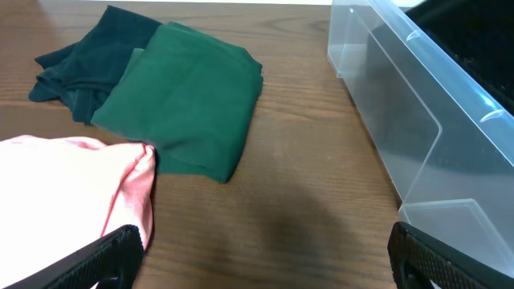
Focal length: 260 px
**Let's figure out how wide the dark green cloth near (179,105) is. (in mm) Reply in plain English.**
Roughly 123 millimeters.

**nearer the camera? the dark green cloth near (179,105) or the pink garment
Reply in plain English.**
Looks like the pink garment.

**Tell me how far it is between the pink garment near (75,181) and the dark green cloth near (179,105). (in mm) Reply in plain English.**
Close to 102 millimeters.

